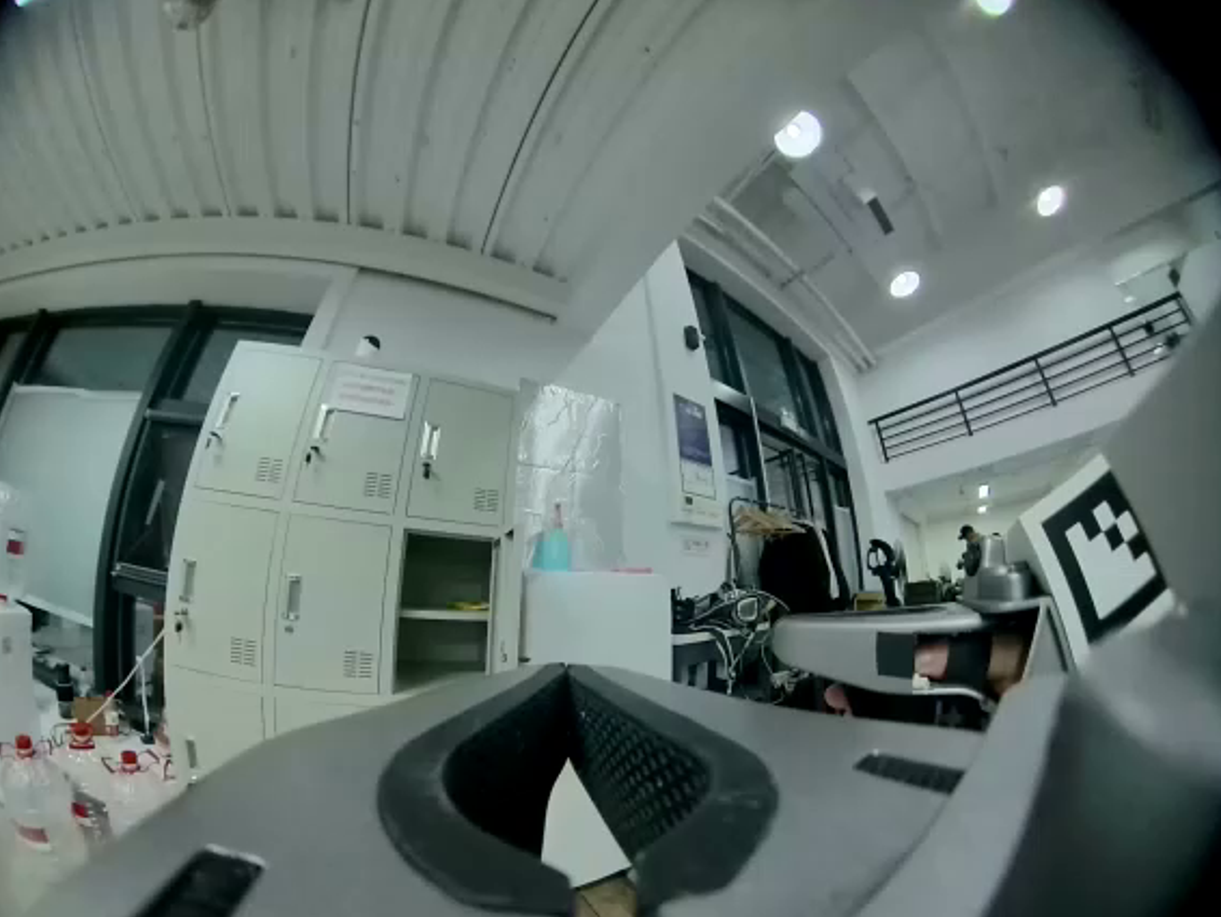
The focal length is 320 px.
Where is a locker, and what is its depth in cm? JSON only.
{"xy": [464, 436], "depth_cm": 100.0}
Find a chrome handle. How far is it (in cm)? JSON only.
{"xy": [292, 581], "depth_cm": 70.3}
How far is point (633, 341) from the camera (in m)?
2.001
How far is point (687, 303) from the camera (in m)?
2.392
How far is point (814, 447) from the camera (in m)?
2.863
